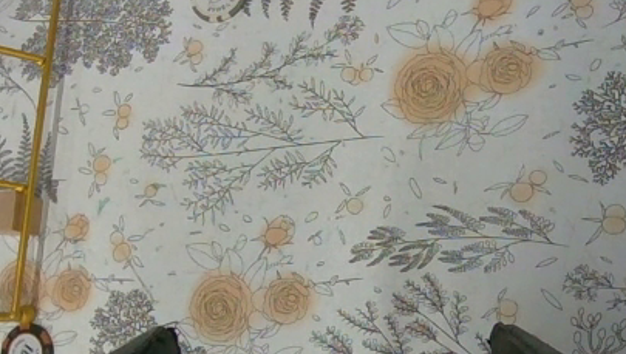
What's the distance to the spot at (340, 251) from the camera position? A rough figure will do.
Answer: 37 centimeters
What's the camera's distance to the spot at (333, 322)? A rough figure will do.
Answer: 36 centimeters
The spot at (255, 271) is how far from the spot at (340, 251)? A rough figure will do.
Answer: 5 centimeters
how far away is the spot at (252, 147) from the camera in this shot
A rough figure will do.
Answer: 40 centimeters
Need depth of the spot at (255, 271) from the camera. A rough figure will do.
Answer: 38 centimeters
Could you tell me how far apart the spot at (252, 147) and the spot at (322, 343) really are? A rough figure will do.
Answer: 12 centimeters
